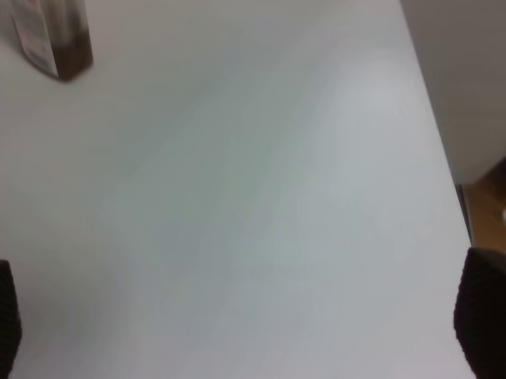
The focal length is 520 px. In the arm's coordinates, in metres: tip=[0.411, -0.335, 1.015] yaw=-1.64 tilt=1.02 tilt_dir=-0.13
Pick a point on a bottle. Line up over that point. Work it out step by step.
Bottle: at (45, 23)
Going straight down, the gripper lands: below the picture
Offset right in the picture ~ -0.127 m
Offset up in the picture ~ 0.290 m
Picture right, in the arm's axes = (cos(yaw), sin(yaw)) = (cos(-1.64), sin(-1.64)) = (-0.069, -0.998)
Picture up, in the arm's axes = (-sin(yaw), cos(yaw)) = (0.998, -0.069)
Move = offset right * picture right + offset up * picture up = -0.127 * (-0.069, -0.998) + 0.290 * (0.998, -0.069) = (0.298, 0.107) m
Goal = tip + move = (0.411, -0.335) + (0.298, 0.107) = (0.709, -0.228) m
Length of the move = sqrt(0.298**2 + 0.107**2) = 0.317 m
Lined up before the move (within 0.02 m)? 0.317 >= 0.02, so no
